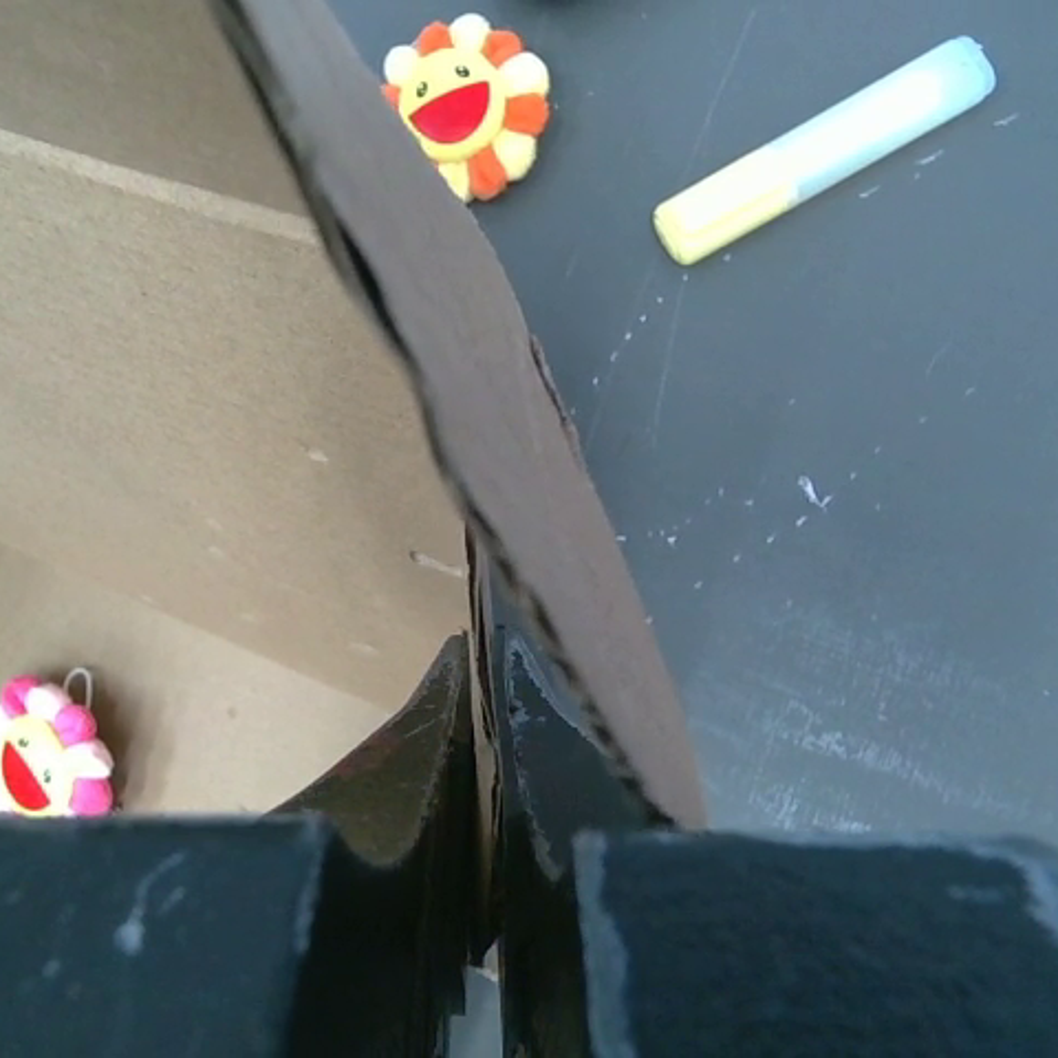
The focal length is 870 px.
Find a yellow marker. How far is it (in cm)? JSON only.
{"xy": [933, 89], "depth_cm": 28.5}
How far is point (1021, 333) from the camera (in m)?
0.285
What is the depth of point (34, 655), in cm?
33.8
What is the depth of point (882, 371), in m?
0.292
